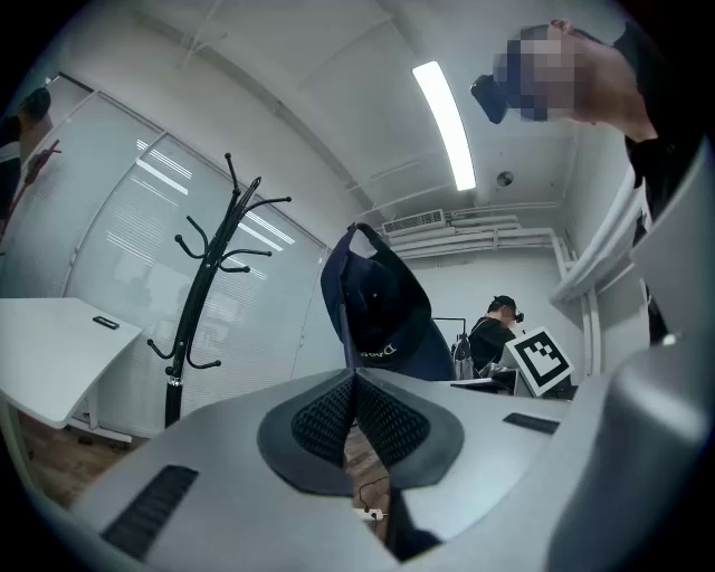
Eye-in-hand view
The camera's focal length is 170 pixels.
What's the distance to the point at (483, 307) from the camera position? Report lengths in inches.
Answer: Roughly 70.1 in.
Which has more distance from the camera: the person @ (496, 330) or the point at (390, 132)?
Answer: The point at (390, 132).
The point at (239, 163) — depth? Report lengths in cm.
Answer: Roughly 121.2 cm.
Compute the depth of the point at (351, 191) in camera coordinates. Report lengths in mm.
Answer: Roughly 2406 mm.
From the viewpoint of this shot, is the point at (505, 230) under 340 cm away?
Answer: Yes.
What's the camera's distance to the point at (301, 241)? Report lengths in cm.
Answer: Roughly 178.4 cm.
